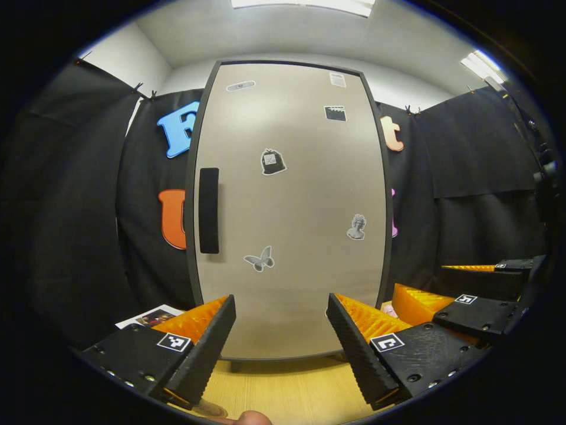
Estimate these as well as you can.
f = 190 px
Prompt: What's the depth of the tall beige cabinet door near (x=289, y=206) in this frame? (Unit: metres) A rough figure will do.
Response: It's 0.31 metres away.

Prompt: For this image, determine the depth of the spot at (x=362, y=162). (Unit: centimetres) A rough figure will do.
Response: Roughly 33 centimetres.

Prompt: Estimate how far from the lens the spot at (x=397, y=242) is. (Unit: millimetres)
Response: 824 millimetres, roughly.

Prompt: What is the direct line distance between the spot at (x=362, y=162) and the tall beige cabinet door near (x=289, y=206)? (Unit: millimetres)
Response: Looks like 179 millimetres.

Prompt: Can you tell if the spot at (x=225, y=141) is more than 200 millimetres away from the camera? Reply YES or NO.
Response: YES.

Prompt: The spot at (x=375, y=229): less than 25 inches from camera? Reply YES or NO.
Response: YES.

